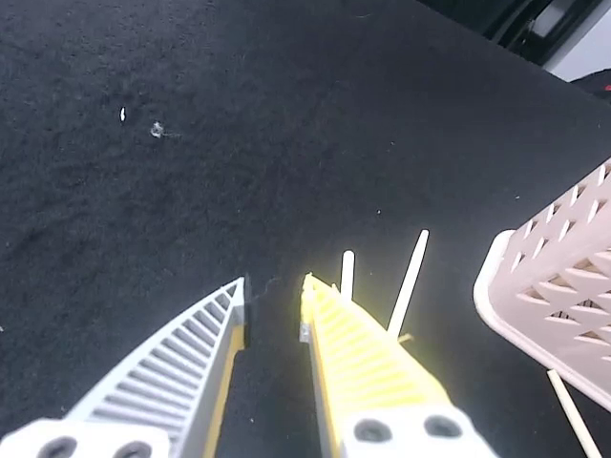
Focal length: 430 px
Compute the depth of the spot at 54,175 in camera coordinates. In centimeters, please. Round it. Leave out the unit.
21
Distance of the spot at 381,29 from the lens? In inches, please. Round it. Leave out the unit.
13
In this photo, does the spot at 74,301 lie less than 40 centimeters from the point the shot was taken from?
Yes.
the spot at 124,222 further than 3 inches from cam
Yes.
